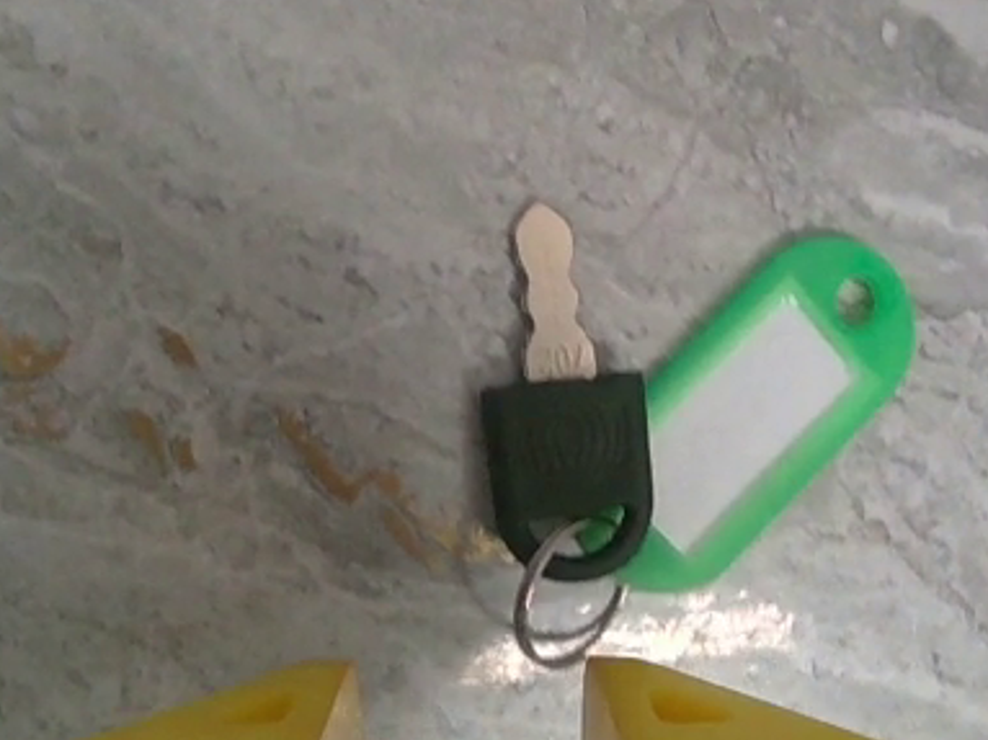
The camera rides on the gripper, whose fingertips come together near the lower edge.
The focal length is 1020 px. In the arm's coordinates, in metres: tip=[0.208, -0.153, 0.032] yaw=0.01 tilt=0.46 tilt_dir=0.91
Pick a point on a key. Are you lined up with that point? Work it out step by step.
Key: pixel (561, 439)
Spot straight below the gripper: (416, 640)
Offset right in the image ≈ 0.014 m
Offset up in the image ≈ 0.022 m
Image right, in the arm's axes = (cos(yaw), sin(yaw)) = (cos(0.01), sin(0.01)) = (1.000, 0.010)
Image up, in the arm's axes = (-sin(yaw), cos(yaw)) = (-0.010, 1.000)
Move = offset right × image right + offset up × image up = 0.014 × (1.000, 0.010) + 0.022 × (-0.010, 1.000) = (0.014, 0.022) m
Goal = tip + move = (0.208, -0.153) + (0.014, 0.022) = (0.222, -0.131) m
Length of the move = √(0.014² + 0.022²) = 0.026 m
Lined up (within 0.02 m)? 0.026 ≥ 0.02, so no
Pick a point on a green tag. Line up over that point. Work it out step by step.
Green tag: pixel (772, 393)
Spot straight below the gripper: (416, 640)
Offset right in the image ≈ 0.042 m
Offset up in the image ≈ 0.026 m
Image right, in the arm's axes = (cos(yaw), sin(yaw)) = (cos(0.01), sin(0.01)) = (1.000, 0.010)
Image up, in the arm's axes = (-sin(yaw), cos(yaw)) = (-0.010, 1.000)
Move = offset right × image right + offset up × image up = 0.042 × (1.000, 0.010) + 0.026 × (-0.010, 1.000) = (0.042, 0.026) m
Goal = tip + move = (0.208, -0.153) + (0.042, 0.026) = (0.250, -0.127) m
Length of the move = √(0.042² + 0.026²) = 0.049 m
Lined up to begin with (within 0.02 m)? 0.049 ≥ 0.02, so no
